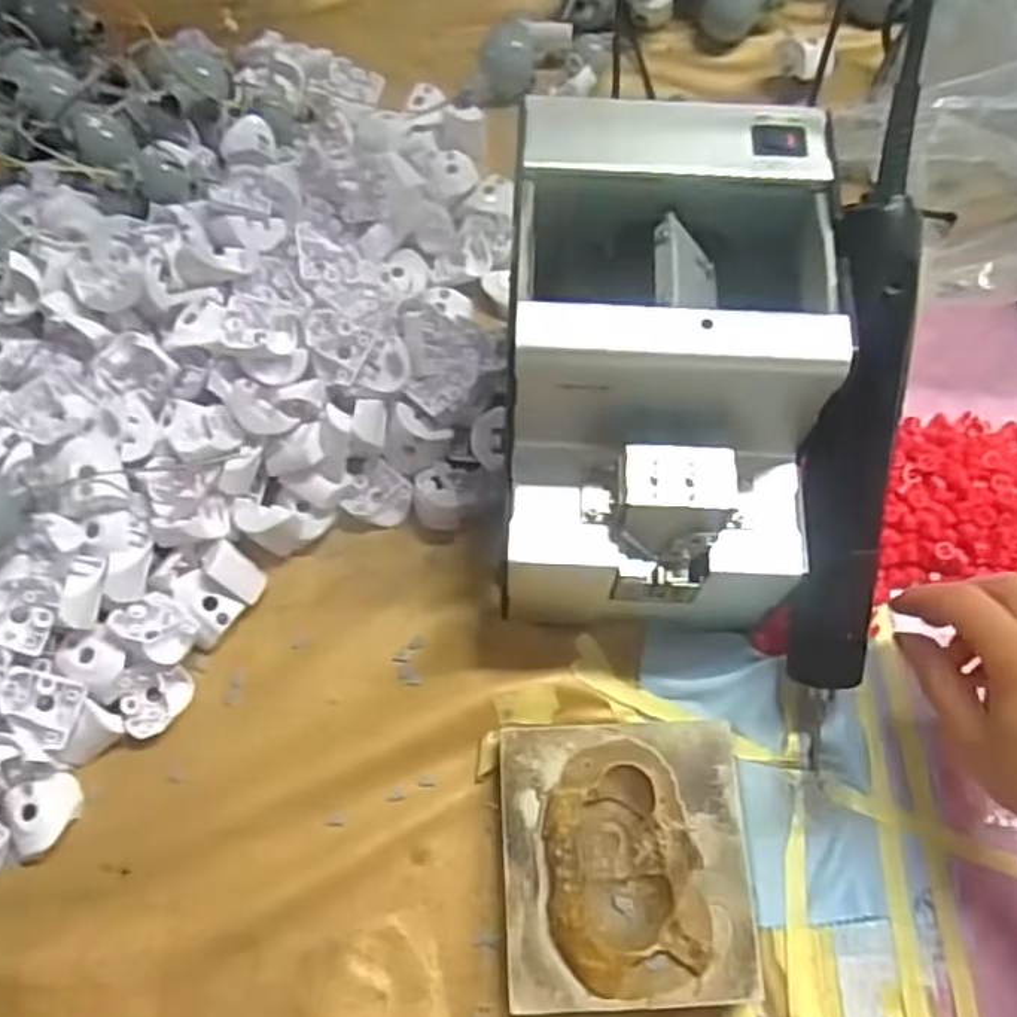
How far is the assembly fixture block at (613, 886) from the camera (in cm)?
37.0
